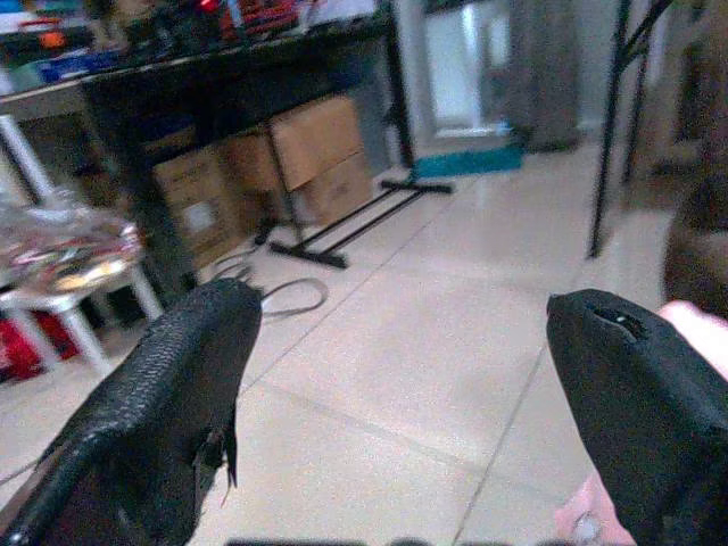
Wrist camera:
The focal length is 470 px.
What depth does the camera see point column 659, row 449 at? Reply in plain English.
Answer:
Point column 659, row 449 sits 6.7 centimeters from the camera.
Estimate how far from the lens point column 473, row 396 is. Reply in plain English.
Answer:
Point column 473, row 396 appears at a camera distance of 91.4 centimeters.
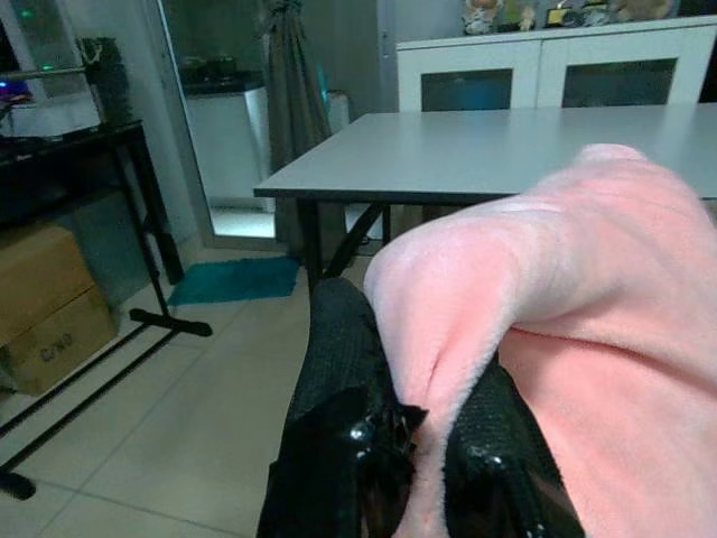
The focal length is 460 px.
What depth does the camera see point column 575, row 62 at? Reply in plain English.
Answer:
Point column 575, row 62 sits 100.6 centimeters from the camera.
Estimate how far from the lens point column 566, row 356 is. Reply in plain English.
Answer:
Point column 566, row 356 appears at a camera distance of 10.0 centimeters.
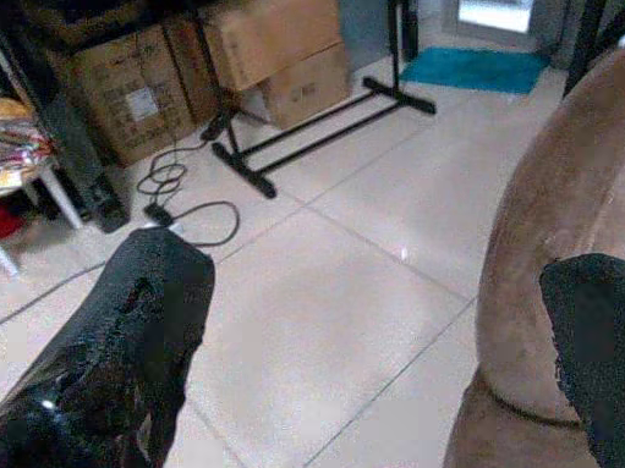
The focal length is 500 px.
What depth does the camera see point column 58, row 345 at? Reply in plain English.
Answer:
Point column 58, row 345 sits 6.6 centimeters from the camera.
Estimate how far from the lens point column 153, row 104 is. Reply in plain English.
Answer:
Point column 153, row 104 appears at a camera distance of 161.1 centimeters.
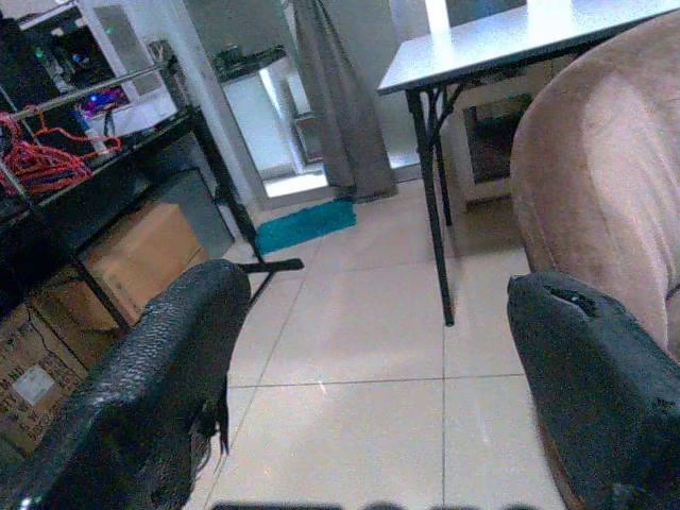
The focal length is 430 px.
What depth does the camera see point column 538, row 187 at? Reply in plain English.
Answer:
Point column 538, row 187 sits 54.5 centimeters from the camera.
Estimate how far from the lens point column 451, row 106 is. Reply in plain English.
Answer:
Point column 451, row 106 appears at a camera distance of 103.8 centimeters.
